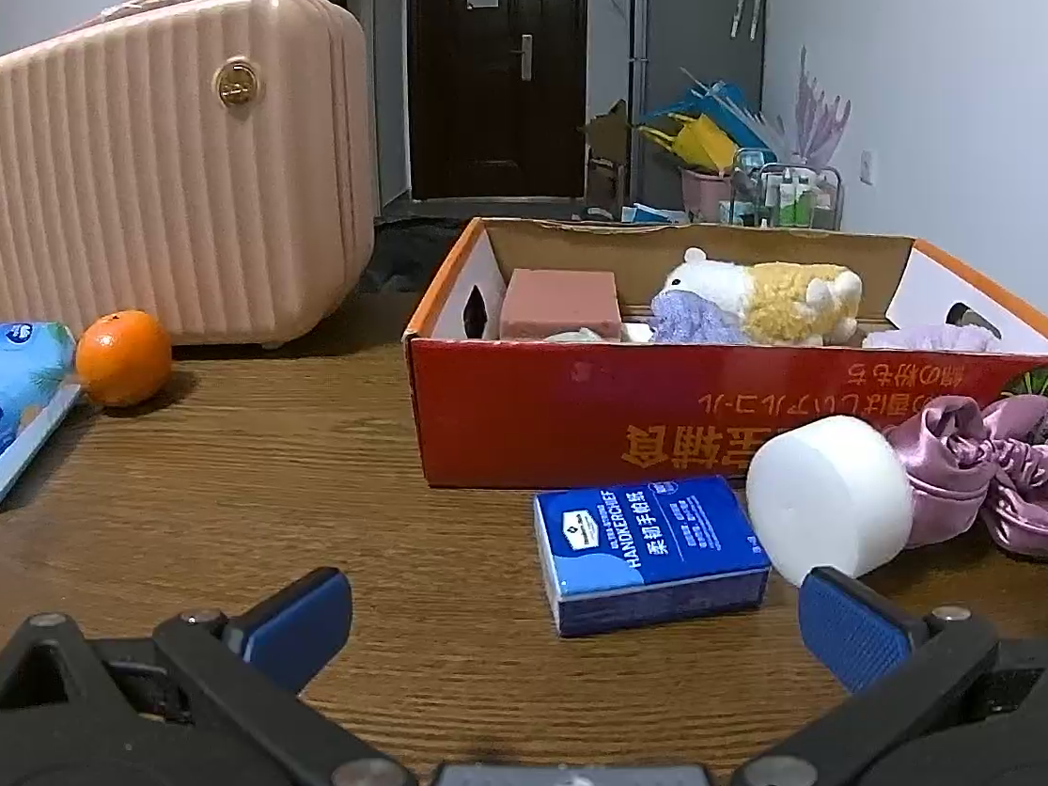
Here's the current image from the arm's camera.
> If the camera were focused on the blue tissue pack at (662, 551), would switching to the yellow-and-white plush mean focusing farther away?
yes
> If I tell a helper to swap the white foam roll with the blue tissue pack, in which direction would they carry the white foam roll across the image, left or right?
left
> If a robot sorting these two by position mixed up its rule and ordered them left-to-right instead of right-to-left, which comes first, the white foam roll or the blue tissue pack?
the blue tissue pack
> To make the centring error on the pink suitcase at (176, 156) worse, should the camera be rotated right or left?
right
> To push the pink suitcase at (176, 156) off the nearer of the photo's left and right edges, which side of it do I poke, right or left?
right
> After a horizontal flip (left swapped with right), which half of the image would the yellow-and-white plush be in, right or left?
left
